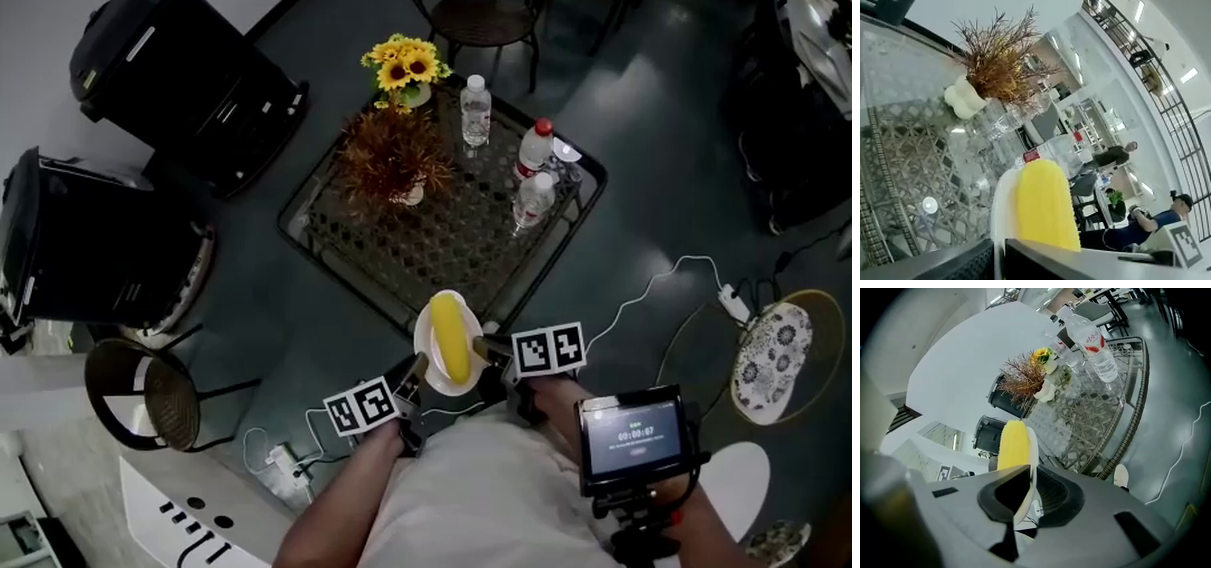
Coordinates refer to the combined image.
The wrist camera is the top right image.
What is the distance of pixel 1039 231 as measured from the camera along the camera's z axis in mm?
124

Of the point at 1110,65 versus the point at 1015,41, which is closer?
the point at 1015,41

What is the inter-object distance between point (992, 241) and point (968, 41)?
0.352 m

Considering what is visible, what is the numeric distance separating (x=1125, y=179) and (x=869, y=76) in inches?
211.83

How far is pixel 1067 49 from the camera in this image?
4960mm

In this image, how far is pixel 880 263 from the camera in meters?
0.106

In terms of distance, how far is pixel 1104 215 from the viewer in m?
1.895

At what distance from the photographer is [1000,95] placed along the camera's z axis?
371 millimetres

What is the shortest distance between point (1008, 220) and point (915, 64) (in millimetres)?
435

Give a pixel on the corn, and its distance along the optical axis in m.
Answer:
(1042, 206), 0.132 m

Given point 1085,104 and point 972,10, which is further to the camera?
point 1085,104

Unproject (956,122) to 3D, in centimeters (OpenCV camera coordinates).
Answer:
(-19.4, -4.8, 39.0)

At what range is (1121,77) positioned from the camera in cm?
431.7

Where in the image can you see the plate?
[1003, 207]

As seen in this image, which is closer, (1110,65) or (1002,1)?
(1002,1)

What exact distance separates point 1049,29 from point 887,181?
3.490m

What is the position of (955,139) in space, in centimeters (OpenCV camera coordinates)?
(-18.1, -0.5, 35.8)

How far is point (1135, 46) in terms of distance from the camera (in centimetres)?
436.3

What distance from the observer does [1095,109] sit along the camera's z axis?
15.309ft
